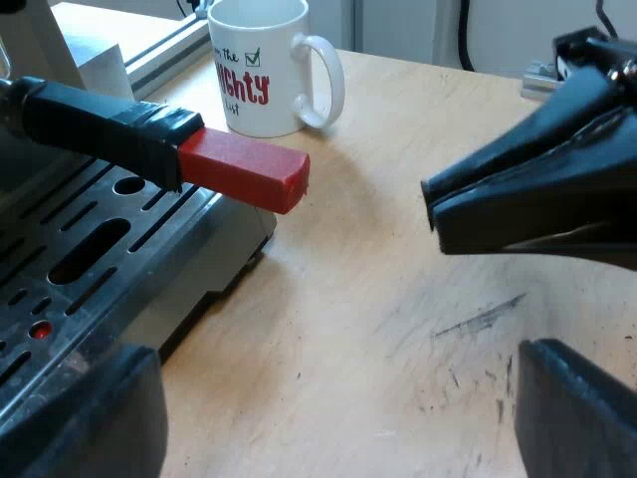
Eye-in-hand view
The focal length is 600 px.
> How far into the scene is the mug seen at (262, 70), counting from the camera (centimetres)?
47.4 cm.
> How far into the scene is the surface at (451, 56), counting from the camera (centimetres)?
129.8 cm.
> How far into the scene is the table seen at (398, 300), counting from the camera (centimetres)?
37.2 cm.
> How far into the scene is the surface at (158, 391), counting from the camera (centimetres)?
11.7 cm.
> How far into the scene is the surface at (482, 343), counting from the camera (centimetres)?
34.5 cm.
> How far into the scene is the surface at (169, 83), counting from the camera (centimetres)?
59.6 cm.
